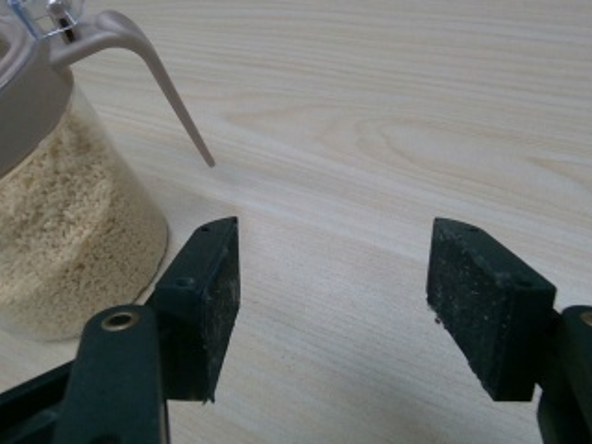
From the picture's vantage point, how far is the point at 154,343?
62mm

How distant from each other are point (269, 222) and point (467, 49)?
165 millimetres

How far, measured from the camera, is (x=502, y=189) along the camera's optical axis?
17.2 centimetres

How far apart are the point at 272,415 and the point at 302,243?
0.223 ft

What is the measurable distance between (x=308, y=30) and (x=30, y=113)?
0.217 metres

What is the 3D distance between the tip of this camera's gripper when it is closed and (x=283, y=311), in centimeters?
5.0

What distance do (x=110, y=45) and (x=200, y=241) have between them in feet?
0.241

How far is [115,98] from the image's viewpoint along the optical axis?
0.261m

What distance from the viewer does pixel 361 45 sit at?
0.257 meters

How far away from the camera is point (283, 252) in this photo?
0.169 metres

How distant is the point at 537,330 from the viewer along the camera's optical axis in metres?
0.071

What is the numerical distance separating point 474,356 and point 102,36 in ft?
0.424

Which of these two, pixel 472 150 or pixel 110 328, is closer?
pixel 110 328

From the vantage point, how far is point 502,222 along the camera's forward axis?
0.533ft

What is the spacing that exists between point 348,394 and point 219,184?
11.6 centimetres

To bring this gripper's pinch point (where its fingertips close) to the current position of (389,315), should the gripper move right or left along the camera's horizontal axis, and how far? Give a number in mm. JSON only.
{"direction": "right", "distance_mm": 24}

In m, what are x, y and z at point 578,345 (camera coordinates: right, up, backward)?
(0.044, -0.019, -0.061)

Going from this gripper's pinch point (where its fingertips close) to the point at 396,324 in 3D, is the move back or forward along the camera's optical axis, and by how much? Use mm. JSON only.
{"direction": "forward", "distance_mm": 31}

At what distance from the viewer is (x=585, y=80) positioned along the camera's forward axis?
20.7 cm

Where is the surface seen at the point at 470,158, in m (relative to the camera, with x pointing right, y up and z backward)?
(0.081, 0.030, -0.186)

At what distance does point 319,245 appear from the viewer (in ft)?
0.554

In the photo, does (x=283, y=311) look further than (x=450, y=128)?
No

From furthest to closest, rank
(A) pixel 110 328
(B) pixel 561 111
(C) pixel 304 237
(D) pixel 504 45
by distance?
(D) pixel 504 45
(B) pixel 561 111
(C) pixel 304 237
(A) pixel 110 328

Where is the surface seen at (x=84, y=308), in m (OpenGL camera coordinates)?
(-0.078, -0.032, -0.147)

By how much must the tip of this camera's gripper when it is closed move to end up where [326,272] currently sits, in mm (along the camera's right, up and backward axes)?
(2, -12, -48)

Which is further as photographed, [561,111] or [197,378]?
[561,111]

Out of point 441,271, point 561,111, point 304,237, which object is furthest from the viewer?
point 561,111
